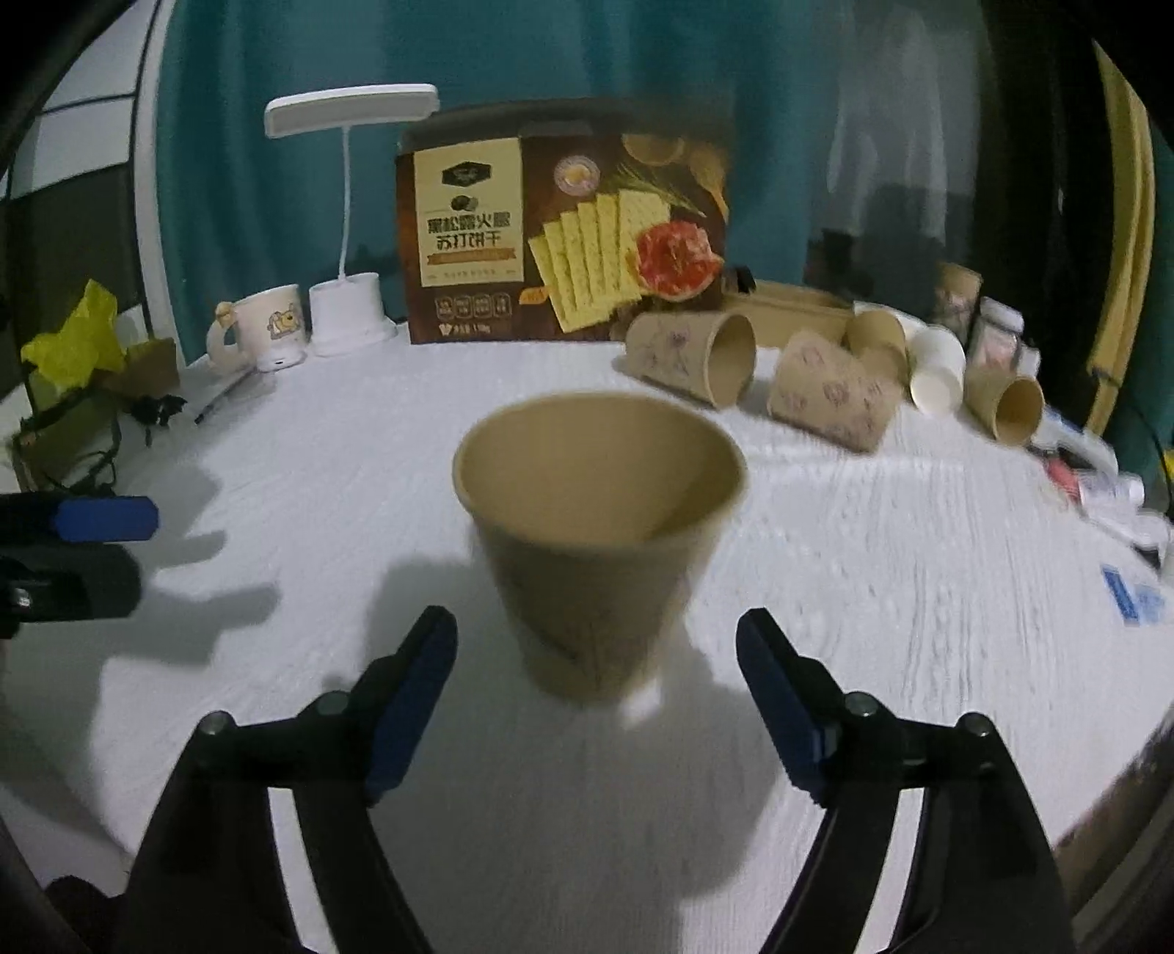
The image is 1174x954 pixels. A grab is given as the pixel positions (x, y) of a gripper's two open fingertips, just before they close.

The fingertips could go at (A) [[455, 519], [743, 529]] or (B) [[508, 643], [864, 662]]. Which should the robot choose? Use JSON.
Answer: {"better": "A", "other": "slips"}

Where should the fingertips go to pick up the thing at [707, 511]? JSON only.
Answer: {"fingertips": [[450, 530], [747, 538]]}

